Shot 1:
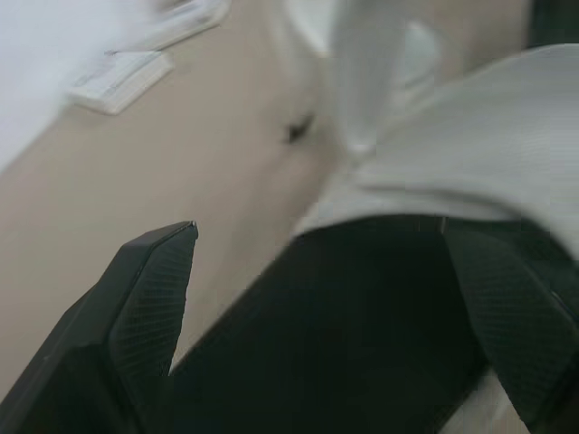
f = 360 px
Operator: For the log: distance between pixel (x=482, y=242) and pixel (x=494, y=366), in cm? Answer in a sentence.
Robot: Measured point to point, pixel (x=482, y=242) and pixel (x=494, y=366) are 2.7 centimeters apart.
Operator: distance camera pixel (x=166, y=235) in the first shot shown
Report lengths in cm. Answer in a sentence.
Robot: From the lens, pixel (x=166, y=235) in the first shot shown is about 8.7 centimeters away.
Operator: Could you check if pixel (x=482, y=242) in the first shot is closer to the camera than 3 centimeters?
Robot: no
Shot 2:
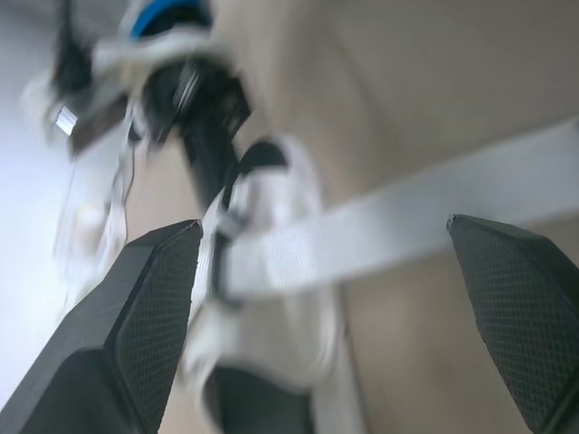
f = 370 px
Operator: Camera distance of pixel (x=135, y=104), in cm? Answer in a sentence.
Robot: Measured from the camera, pixel (x=135, y=104) is 20.9 centimeters away.
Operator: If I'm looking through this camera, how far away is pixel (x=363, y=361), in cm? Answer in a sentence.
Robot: From the lens, pixel (x=363, y=361) is about 16.6 centimeters away.
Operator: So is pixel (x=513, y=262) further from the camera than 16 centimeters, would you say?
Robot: no
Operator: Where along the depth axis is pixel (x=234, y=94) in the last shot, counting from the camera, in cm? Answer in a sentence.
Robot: From the lens, pixel (x=234, y=94) in the last shot is about 22.4 centimeters away.
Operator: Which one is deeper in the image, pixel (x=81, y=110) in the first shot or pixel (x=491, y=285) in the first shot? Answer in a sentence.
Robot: Of pixel (x=491, y=285) in the first shot and pixel (x=81, y=110) in the first shot, the camera is farther from pixel (x=81, y=110) in the first shot.
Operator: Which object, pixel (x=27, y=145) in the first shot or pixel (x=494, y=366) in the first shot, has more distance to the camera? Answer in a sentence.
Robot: As for pixel (x=27, y=145) in the first shot and pixel (x=494, y=366) in the first shot, the farther away is pixel (x=27, y=145) in the first shot.
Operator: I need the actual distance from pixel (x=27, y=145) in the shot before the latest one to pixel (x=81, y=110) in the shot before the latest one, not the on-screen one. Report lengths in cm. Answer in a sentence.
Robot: The segment joining pixel (x=27, y=145) in the shot before the latest one and pixel (x=81, y=110) in the shot before the latest one has a length of 8.1 centimeters.
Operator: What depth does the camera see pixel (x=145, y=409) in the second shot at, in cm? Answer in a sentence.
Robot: Pixel (x=145, y=409) in the second shot appears at a camera distance of 6.6 centimeters.
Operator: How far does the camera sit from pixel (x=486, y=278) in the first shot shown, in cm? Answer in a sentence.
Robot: From the lens, pixel (x=486, y=278) in the first shot shown is about 7.9 centimeters away.
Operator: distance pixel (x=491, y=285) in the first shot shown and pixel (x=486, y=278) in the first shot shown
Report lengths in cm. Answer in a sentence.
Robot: From pixel (x=491, y=285) in the first shot shown to pixel (x=486, y=278) in the first shot shown it is 0.2 centimeters.
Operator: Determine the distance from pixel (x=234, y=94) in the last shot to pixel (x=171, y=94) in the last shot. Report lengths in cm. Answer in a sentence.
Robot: The direct distance between pixel (x=234, y=94) in the last shot and pixel (x=171, y=94) in the last shot works out to 4.0 centimeters.
